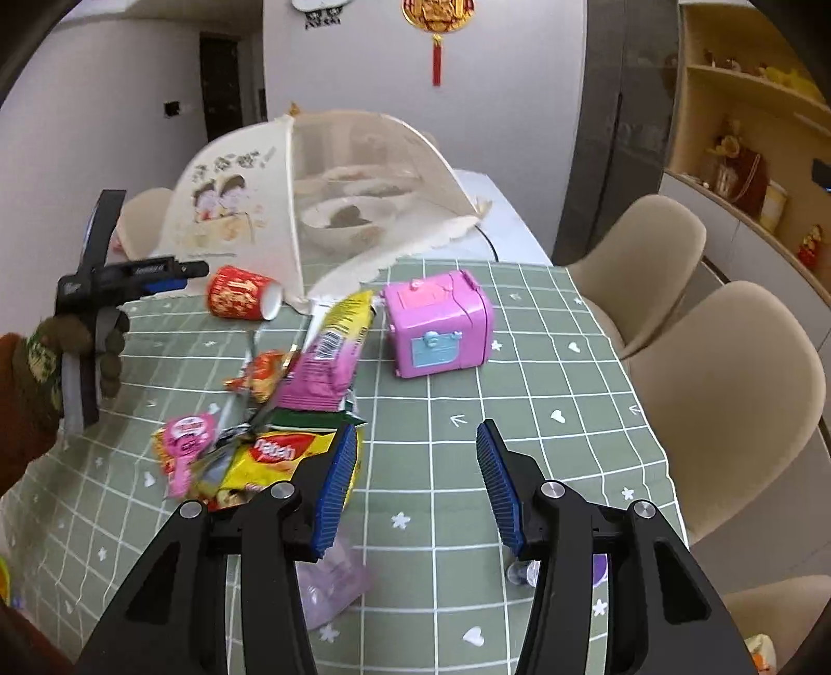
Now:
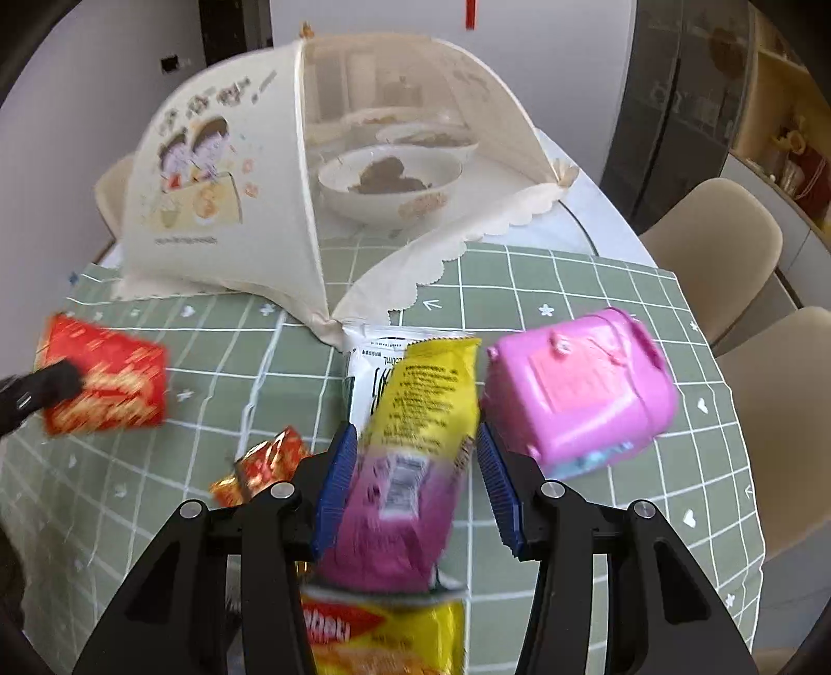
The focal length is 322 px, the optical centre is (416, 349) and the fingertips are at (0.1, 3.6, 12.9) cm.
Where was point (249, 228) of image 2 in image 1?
[258, 247]
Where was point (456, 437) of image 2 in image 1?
[357, 327]
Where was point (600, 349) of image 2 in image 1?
[438, 285]
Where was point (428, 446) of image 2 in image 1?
[342, 329]
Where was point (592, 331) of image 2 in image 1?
[436, 278]
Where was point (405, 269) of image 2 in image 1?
[353, 273]
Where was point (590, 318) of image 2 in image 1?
[441, 275]
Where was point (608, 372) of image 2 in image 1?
[441, 295]
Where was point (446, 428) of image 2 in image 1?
[352, 322]
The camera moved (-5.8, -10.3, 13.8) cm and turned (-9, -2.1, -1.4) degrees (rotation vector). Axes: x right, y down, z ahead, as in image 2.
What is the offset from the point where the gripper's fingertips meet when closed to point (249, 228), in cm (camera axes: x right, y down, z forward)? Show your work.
In image 1: (258, 247)
Lens distortion: too large to triangulate
Depth by eye ≈ 22.8 cm
Right of the camera ≈ -13.9 cm
Down from the camera ≈ -10.1 cm
From the fingertips = (right, down, depth) − fingertips = (-13.9, -10.1, 22.8) − (0.1, 3.6, 12.9) = (-14.0, -13.7, 9.9) cm
Between the fingers? no
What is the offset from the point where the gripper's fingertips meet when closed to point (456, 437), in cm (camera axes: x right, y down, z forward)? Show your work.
In image 1: (357, 327)
Lens distortion: small
Corrected for the turn = (357, 327) rotated by (9, 2.1, 1.4) degrees = (369, 274)
Shift in y = 274 − 437 = -163 px
Pixels from centre = 274 − 349 = -75 px
Depth = (focal length × move down − pixels from centre × move ahead) / shift = (322 × (-10.3) − (-75) × 13.8) / (-163) = (-3316.6 − (-1035)) / (-163) = -2281.6 / (-163) = 14.0 cm
Right of the camera ≈ 1.8 cm
Down from the camera ≈ 4.0 cm
From the fingertips = (right, down, depth) − fingertips = (1.8, 4.0, 14.0) − (0.1, 3.6, 12.9) = (1.7, 0.4, 1.1) cm
Between the fingers? maybe
